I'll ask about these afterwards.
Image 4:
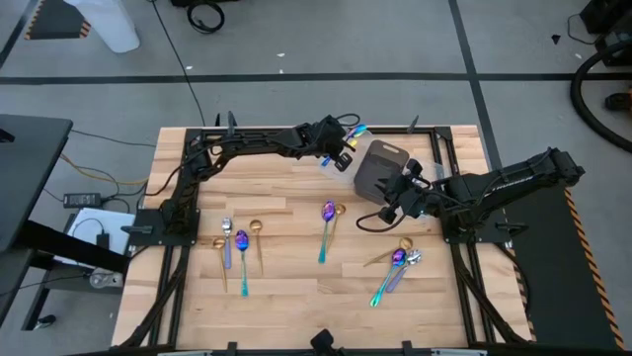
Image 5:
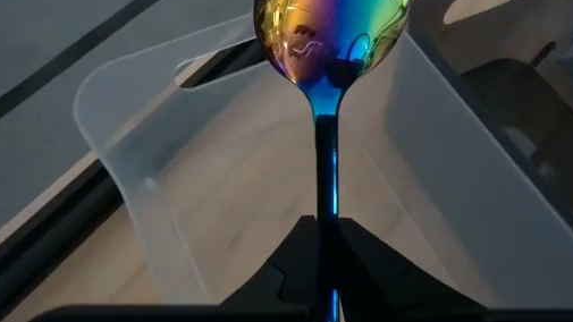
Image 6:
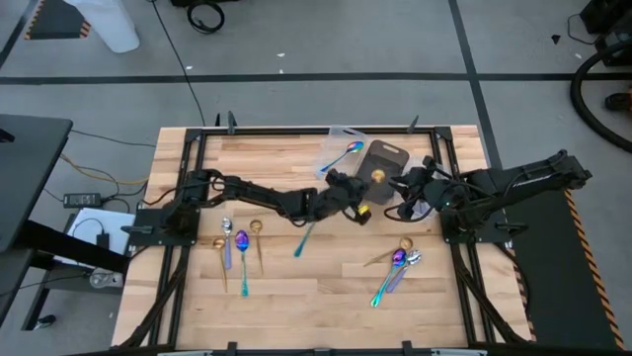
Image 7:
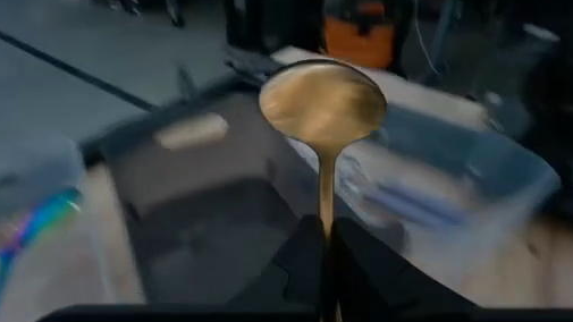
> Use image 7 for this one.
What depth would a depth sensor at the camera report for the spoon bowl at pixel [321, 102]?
It's 11.2 cm away.
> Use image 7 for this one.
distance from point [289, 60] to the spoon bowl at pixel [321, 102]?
Around 47.7 cm, point to point.
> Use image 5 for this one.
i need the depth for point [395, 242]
Maybe 19.3 cm.
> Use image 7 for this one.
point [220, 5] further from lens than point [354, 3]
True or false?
True.
